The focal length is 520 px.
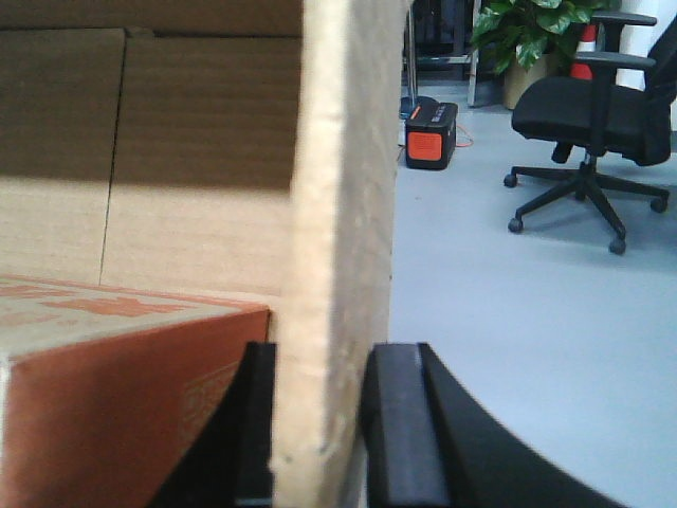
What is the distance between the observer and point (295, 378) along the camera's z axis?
0.252ft

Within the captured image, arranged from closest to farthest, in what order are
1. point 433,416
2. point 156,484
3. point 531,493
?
point 531,493
point 433,416
point 156,484

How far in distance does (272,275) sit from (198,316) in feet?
0.22

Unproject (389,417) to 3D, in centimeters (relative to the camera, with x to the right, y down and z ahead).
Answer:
(0.8, 2.9, 8.4)

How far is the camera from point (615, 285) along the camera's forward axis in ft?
3.56

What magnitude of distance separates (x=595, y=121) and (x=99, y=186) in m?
1.62

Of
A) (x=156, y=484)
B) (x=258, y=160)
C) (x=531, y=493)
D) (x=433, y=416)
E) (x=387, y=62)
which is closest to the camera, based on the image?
(x=531, y=493)

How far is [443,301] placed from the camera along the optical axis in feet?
3.65

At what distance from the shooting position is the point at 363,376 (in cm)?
9.6

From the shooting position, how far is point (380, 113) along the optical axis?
0.401ft

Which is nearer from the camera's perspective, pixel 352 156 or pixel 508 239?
pixel 352 156

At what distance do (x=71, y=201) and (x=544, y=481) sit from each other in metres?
0.29

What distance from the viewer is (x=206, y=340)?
0.656 ft

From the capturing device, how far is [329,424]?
77 mm

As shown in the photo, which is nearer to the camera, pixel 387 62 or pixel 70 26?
pixel 387 62

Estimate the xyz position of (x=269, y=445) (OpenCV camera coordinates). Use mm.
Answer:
(-10, 31, 79)

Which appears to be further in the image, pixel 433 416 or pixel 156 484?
pixel 156 484

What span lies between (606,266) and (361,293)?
132.3cm

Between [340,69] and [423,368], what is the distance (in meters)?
0.06

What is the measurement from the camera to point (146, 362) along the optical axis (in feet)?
0.52

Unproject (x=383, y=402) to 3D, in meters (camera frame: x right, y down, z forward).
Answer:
(0.008, 0.027, 0.087)

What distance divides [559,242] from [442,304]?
79.5 cm

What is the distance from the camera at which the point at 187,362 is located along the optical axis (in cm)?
18.6
